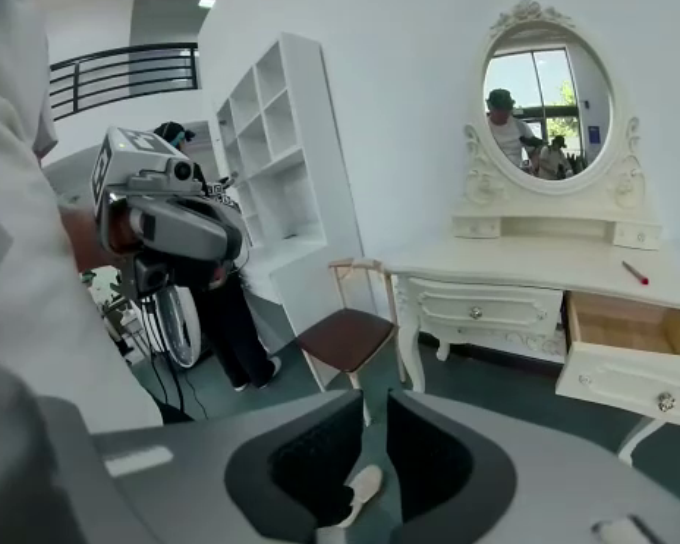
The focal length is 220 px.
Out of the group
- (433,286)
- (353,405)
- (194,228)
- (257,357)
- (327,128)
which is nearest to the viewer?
(353,405)

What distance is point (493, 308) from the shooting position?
1.573 ft

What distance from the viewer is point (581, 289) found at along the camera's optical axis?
31.9 centimetres

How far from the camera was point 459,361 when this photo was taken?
1111mm

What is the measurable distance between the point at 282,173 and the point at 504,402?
2.051 m

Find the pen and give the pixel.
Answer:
(633,272)

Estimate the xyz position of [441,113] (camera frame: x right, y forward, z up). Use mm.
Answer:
(395, 757, 671)

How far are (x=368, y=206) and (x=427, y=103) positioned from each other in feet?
2.001

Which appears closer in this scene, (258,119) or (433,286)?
(433,286)

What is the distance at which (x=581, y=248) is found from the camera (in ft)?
1.411

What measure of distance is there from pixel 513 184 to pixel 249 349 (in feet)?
5.202

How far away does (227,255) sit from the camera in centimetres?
17.1

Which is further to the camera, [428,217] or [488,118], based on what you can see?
[428,217]

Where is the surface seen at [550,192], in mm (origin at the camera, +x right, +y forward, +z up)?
(721, 550, 300)

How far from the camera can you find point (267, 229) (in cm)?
170.8

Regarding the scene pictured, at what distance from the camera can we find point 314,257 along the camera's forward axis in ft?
3.834

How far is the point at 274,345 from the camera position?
1.686m

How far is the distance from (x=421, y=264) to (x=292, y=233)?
4.494ft
